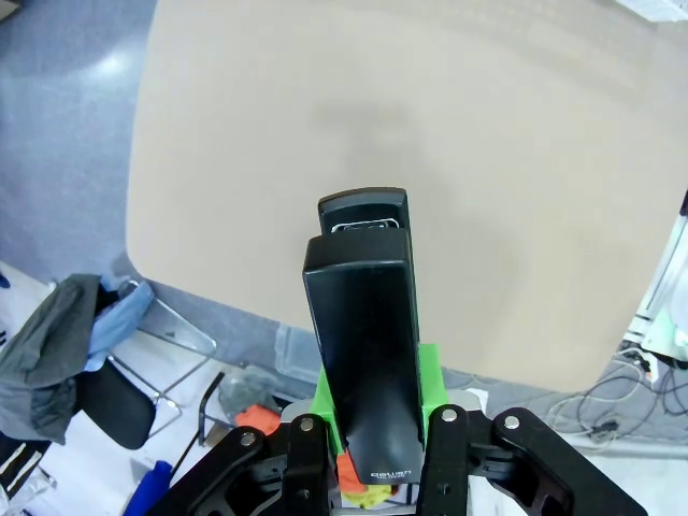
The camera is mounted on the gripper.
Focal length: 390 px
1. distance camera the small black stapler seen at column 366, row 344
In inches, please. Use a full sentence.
The distance between the lens and the small black stapler seen at column 366, row 344 is 4.1 inches.
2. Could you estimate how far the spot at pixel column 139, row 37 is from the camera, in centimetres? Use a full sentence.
In this image, the depth of the spot at pixel column 139, row 37 is roughly 119.1 centimetres.
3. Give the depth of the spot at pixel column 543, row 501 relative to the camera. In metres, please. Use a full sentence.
From the viewpoint of this photo, the spot at pixel column 543, row 501 is 0.075 metres away.
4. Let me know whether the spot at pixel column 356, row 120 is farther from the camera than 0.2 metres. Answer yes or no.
Yes
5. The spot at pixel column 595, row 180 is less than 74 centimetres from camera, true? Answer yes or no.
Yes
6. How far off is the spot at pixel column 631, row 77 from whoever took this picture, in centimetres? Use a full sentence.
From the lens, the spot at pixel column 631, row 77 is about 27.3 centimetres away.
